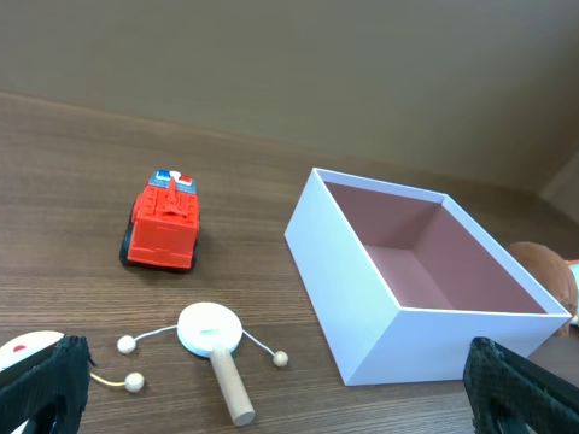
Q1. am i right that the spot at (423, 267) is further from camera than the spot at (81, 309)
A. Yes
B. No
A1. A

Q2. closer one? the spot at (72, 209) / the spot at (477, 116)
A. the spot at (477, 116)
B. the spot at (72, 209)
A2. B

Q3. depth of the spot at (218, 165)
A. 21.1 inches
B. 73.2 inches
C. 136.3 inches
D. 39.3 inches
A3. A

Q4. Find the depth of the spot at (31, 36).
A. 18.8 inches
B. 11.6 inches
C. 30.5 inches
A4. A

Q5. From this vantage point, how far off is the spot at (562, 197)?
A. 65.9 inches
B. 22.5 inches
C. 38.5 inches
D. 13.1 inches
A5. C

